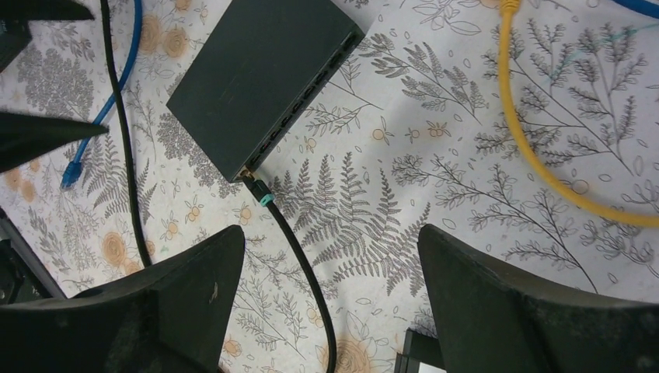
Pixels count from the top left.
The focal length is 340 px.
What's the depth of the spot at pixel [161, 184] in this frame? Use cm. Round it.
Looks like 35 centimetres.
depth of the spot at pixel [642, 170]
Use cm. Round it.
Looks like 20 centimetres.
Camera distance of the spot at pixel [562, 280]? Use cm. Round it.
Looks like 21 centimetres.
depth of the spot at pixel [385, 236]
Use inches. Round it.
10 inches from the camera.
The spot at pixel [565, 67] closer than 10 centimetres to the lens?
no
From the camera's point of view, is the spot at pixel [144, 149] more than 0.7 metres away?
no
